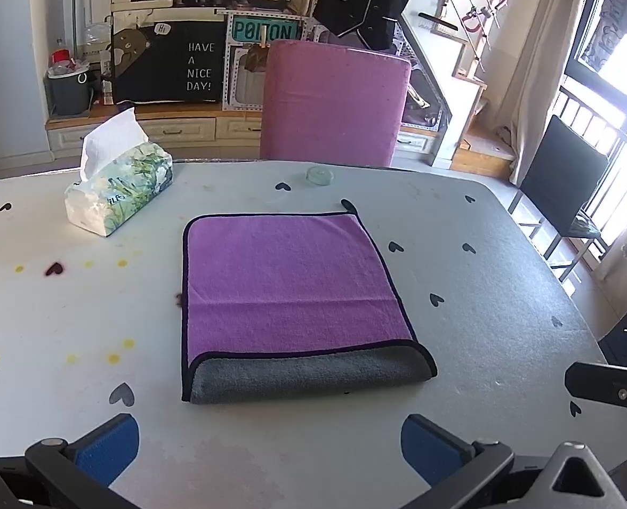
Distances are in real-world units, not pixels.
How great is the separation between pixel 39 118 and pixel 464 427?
235.3 centimetres

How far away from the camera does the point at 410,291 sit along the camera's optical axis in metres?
0.572

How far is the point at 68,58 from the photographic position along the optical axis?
1753 mm

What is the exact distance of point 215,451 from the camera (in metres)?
0.343

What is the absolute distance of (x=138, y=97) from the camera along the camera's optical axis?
6.381 ft

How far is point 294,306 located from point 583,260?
266.1 cm

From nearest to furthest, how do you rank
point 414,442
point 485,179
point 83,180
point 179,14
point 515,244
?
point 414,442, point 83,180, point 515,244, point 179,14, point 485,179

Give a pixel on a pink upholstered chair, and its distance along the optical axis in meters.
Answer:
(332, 103), 1.932 meters

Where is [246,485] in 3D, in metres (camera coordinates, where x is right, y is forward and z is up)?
(-0.060, 0.325, -0.216)

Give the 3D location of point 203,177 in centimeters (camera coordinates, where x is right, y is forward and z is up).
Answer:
(-19.2, 68.7, 14.3)

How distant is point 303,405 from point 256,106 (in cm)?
200.4

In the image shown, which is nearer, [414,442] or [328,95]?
[414,442]

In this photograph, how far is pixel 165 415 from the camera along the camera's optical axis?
35.8 centimetres

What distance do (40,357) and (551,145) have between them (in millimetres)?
2048

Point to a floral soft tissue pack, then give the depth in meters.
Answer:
(118, 186), 0.523 meters

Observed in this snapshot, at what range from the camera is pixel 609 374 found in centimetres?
14.9

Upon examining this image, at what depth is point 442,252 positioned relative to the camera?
25.97 inches

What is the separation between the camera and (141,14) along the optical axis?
1.651 meters

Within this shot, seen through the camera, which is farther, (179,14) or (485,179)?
(485,179)
